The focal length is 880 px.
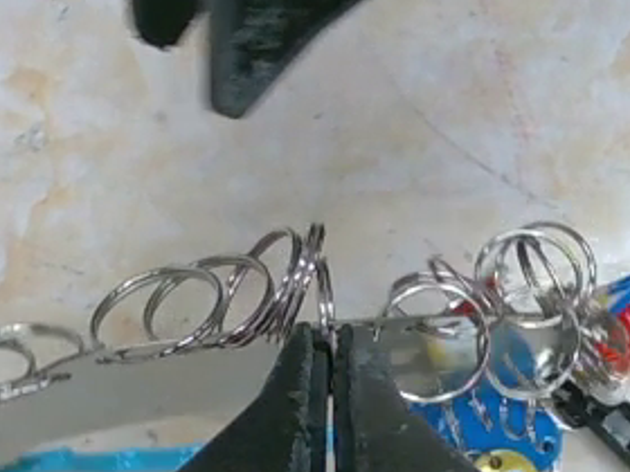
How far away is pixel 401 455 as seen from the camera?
9.1 cm

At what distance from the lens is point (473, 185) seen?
312 mm

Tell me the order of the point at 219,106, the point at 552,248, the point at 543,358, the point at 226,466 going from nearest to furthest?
1. the point at 226,466
2. the point at 219,106
3. the point at 543,358
4. the point at 552,248

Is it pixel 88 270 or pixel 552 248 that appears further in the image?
pixel 88 270

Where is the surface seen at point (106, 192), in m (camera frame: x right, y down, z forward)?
(-0.078, -0.016, 0.332)

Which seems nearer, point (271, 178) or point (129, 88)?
point (271, 178)

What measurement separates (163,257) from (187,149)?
0.043 metres

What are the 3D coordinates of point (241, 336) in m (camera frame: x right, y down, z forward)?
(-0.025, 0.034, 0.303)

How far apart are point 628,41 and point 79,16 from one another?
0.712 feet

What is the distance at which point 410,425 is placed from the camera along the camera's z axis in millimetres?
101

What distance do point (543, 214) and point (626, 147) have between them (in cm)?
3.9

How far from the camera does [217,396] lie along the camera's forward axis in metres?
0.298

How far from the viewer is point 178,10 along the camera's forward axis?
0.683 ft

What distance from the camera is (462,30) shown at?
335 millimetres

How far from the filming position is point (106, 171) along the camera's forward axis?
1.098ft

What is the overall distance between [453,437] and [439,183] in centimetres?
9.1

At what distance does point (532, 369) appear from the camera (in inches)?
10.92

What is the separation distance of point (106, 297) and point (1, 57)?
0.117m

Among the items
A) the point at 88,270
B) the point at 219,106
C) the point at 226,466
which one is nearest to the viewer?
the point at 226,466

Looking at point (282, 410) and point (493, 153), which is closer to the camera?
point (282, 410)

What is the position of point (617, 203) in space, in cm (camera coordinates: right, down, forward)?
(10.5, -1.1, 30.3)

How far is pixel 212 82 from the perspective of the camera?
0.611 ft

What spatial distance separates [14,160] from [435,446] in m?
0.285
